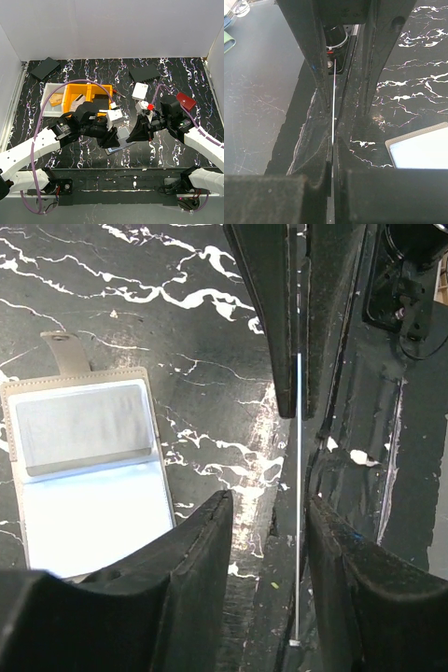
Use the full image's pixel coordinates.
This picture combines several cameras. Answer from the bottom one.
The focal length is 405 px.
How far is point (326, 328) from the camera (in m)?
0.12
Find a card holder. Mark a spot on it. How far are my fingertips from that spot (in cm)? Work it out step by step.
Where the fingertips would meet: pixel (266, 499), depth ≈ 14.9 cm
Card holder: pixel (85, 476), depth ≈ 29.3 cm
Forward = object depth − fingertip depth = 29.3 − 14.9 = 14.4 cm
Right of the fingertips ≈ -13.5 cm
Down from the fingertips ≈ 0.0 cm
Total distance = √(forward² + right² + down²) = √(14.4² + (-13.5)² + 0.0²) = 19.7 cm
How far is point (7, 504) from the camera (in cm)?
28.3
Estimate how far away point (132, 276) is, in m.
0.33
